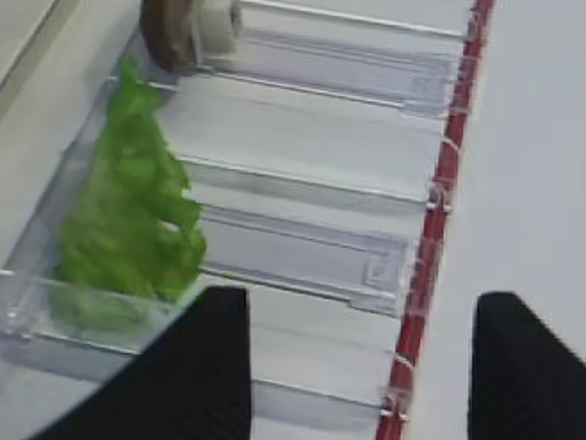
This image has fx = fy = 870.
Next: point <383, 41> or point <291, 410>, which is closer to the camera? point <291, 410>
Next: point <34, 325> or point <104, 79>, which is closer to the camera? point <34, 325>
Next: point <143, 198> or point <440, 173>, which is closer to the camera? point <143, 198>
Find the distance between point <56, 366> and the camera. 38.5 centimetres
